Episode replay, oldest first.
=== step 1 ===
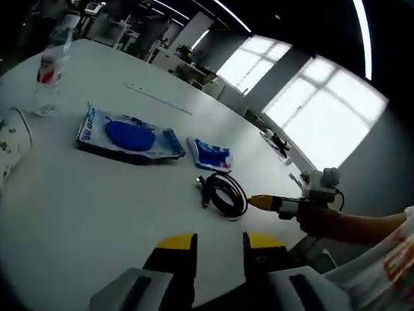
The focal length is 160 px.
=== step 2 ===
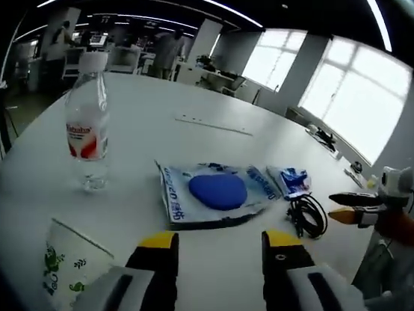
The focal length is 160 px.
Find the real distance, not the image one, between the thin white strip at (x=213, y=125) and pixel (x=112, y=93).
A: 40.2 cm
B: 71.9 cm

A

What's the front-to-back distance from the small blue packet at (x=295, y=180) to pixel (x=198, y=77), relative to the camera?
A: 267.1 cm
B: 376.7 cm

A

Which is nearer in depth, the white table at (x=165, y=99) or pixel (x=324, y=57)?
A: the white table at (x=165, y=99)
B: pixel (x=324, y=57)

A

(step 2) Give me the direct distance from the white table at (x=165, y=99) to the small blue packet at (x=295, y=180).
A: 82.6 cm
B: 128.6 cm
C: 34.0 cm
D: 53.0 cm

D

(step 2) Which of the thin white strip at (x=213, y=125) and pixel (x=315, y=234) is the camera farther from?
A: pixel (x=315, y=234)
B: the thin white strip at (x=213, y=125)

B

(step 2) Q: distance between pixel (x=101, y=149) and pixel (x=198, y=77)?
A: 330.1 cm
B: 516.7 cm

A

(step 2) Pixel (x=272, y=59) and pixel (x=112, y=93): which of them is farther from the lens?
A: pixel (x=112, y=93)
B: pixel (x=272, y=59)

B

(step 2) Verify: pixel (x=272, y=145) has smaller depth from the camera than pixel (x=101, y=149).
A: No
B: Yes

A

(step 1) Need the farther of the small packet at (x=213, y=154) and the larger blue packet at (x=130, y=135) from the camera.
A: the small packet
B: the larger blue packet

A

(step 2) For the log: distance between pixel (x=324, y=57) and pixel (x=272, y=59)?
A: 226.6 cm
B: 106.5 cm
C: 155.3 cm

C

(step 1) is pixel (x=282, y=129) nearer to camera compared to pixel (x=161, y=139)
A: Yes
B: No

B

